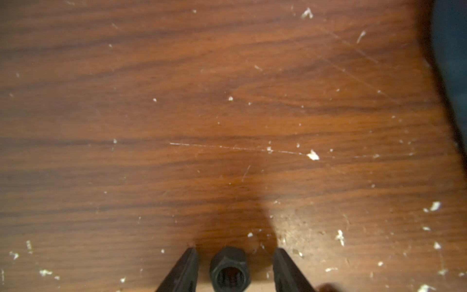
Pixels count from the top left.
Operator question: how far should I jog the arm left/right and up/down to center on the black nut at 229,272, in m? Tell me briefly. 0.003 meters left and 0.007 meters down, roughly.
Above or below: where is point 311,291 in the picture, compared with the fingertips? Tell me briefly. In the picture, point 311,291 is below the fingertips.
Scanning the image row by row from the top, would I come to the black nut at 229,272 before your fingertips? No.
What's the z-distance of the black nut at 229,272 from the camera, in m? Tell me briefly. It's 0.093 meters away.
